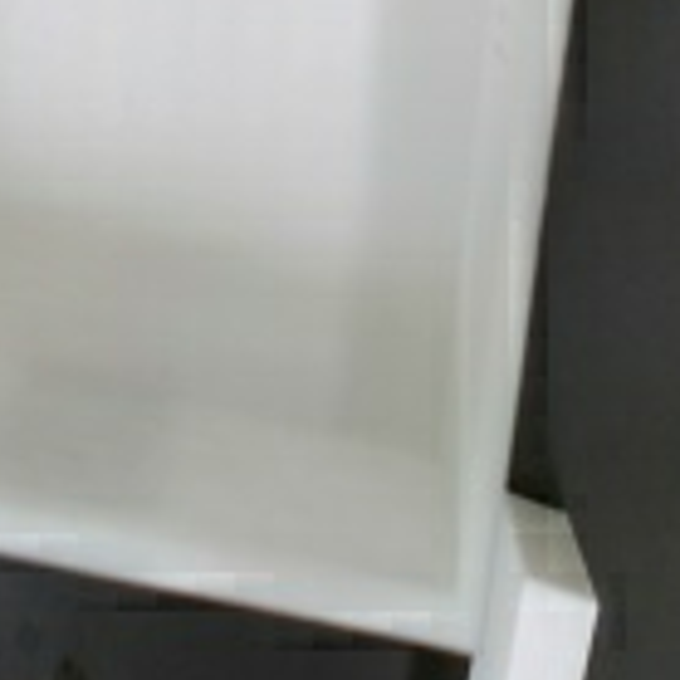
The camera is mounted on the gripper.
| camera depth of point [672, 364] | 22.6 cm. |
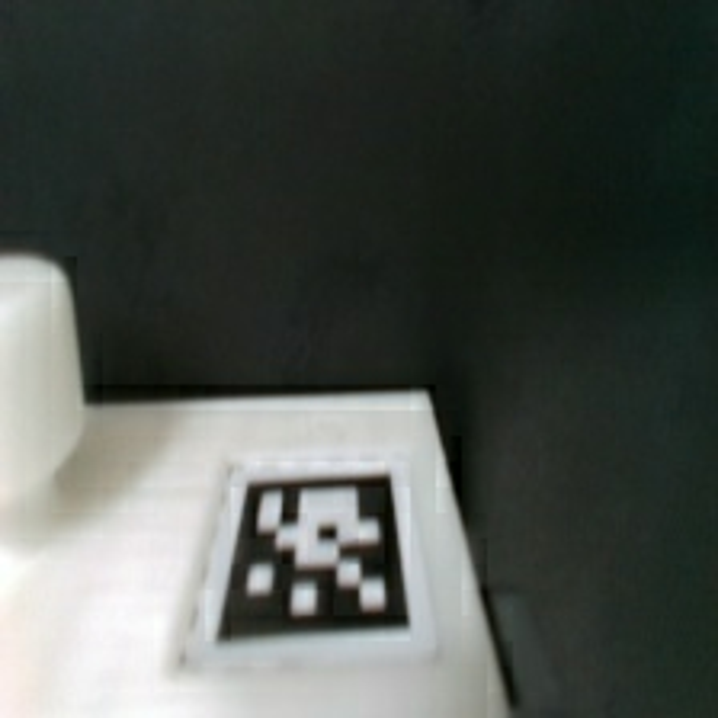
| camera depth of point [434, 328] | 8.4 cm. |
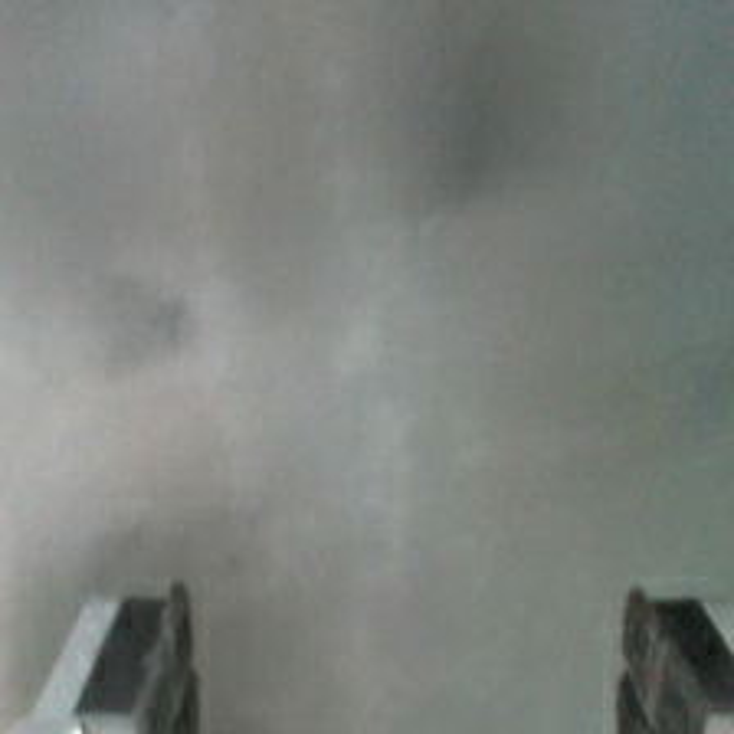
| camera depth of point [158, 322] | 9.6 cm. |
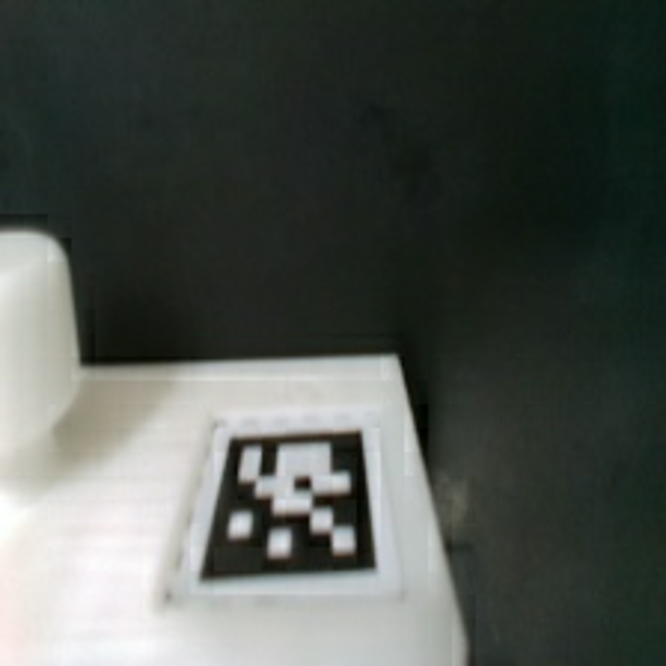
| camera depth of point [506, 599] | 10.0 cm. |
